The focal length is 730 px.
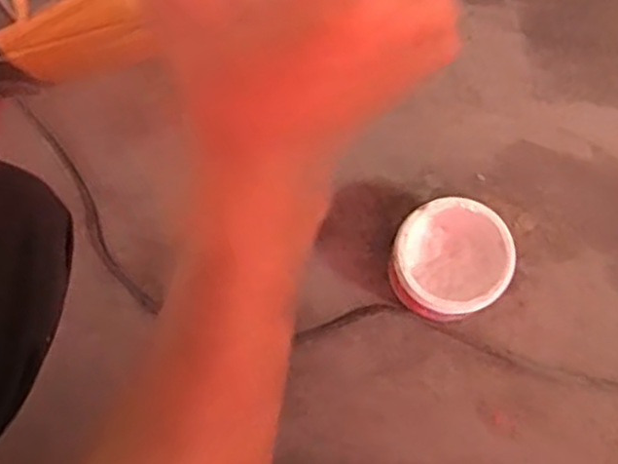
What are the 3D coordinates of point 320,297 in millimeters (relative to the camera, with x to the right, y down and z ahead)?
(12, 67, 746)

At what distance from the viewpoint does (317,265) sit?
2.477ft

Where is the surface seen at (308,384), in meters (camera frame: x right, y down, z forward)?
(-0.001, 0.151, 0.727)

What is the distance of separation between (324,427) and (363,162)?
274 millimetres

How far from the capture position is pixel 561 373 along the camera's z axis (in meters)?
0.718

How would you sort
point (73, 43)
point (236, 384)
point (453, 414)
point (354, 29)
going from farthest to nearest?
point (453, 414), point (73, 43), point (236, 384), point (354, 29)

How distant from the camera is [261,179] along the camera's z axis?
252 millimetres

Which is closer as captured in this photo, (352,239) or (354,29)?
(354,29)

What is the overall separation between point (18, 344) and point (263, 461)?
236 millimetres

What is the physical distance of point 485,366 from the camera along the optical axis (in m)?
0.725

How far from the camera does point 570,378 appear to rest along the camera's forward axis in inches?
28.21

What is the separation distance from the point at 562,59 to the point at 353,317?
1.186ft

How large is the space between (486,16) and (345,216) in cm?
27.6

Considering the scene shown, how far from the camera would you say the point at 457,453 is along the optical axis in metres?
0.706

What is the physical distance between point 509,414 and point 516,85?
1.135ft

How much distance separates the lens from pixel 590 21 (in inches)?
31.87

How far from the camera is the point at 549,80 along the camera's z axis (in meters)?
0.798

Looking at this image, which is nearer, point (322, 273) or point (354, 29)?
point (354, 29)

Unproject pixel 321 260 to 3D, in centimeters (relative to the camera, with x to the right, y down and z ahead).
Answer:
(1.3, 3.0, 75.7)

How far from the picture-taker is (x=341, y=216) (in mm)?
763

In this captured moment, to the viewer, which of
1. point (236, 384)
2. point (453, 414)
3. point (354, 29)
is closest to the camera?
point (354, 29)

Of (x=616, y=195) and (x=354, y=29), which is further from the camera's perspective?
(x=616, y=195)

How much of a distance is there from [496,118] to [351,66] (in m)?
0.599
